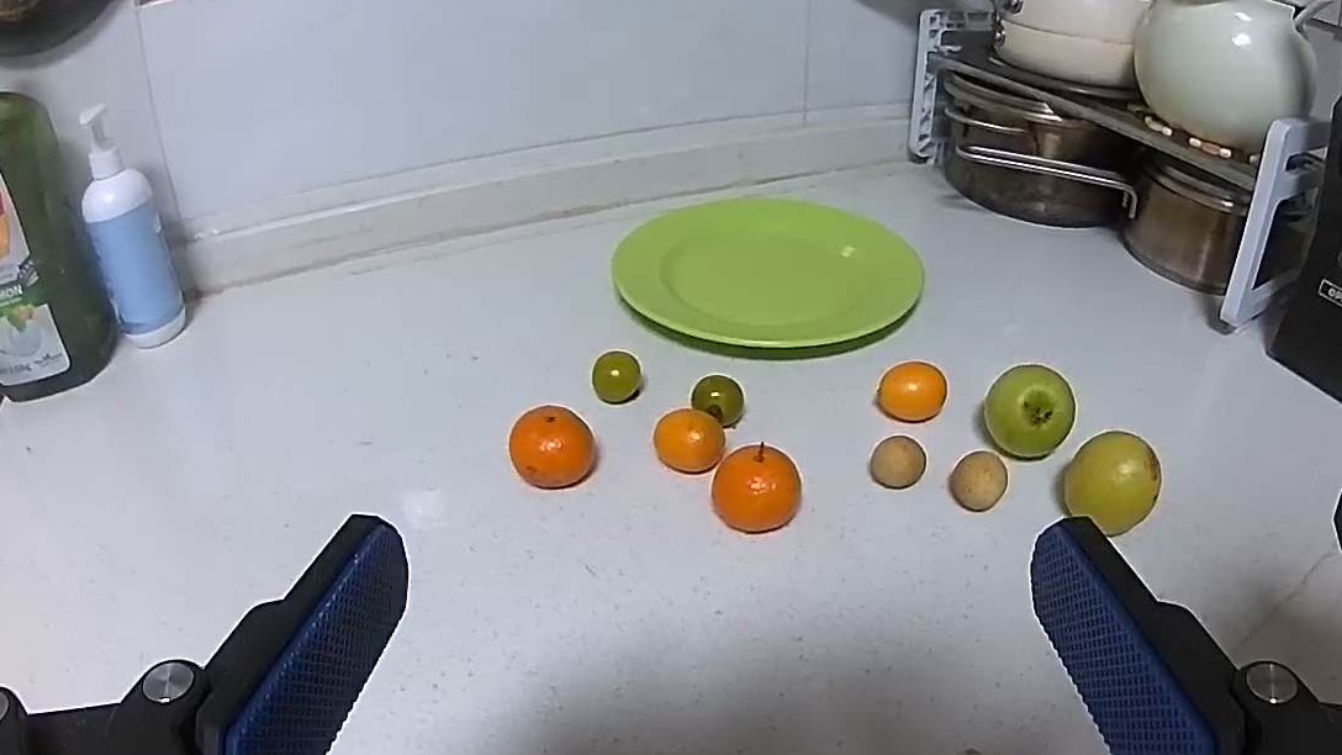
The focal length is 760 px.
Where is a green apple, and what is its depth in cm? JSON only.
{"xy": [1033, 406], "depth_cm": 36.7}
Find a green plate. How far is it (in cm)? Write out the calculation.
Pixel: (744, 273)
Edges: (613, 265), (923, 282)
Size in pixels = sqrt((923 - 613)**2 + (282 - 265)**2) = 310 px
Real size ~ 22.0 cm
Distance = focal length * real size / size in pixels = 760 * 22.0 / 310 = 53.9 cm
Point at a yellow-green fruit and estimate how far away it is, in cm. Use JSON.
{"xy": [1114, 473], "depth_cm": 31.4}
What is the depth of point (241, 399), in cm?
41.5
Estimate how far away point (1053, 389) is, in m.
0.36
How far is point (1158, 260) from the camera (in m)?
0.57
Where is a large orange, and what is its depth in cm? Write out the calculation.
Pixel: (553, 450)
Edges: (533, 410), (571, 485)
Size in pixels = sqrt((571 - 533)**2 + (485 - 410)**2) = 84 px
Real size ~ 4.1 cm
Distance = focal length * real size / size in pixels = 760 * 4.1 / 84 = 37.1 cm
